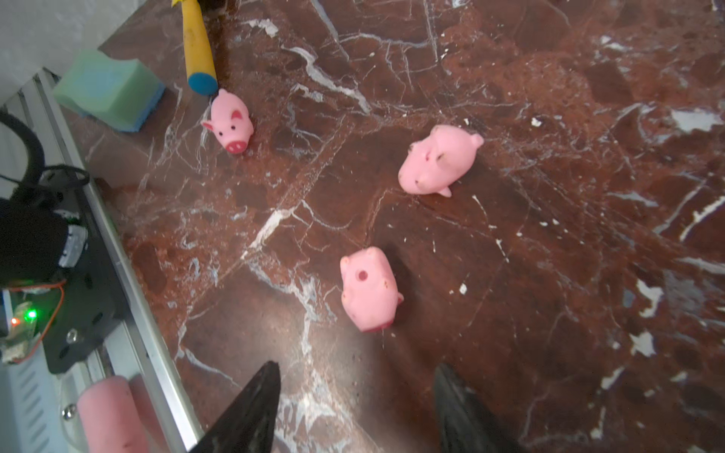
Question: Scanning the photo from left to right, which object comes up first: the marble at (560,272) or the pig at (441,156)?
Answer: the pig

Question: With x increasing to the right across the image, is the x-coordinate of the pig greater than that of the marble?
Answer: no

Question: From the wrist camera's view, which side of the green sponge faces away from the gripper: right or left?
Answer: left

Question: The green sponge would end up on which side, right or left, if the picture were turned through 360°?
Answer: left

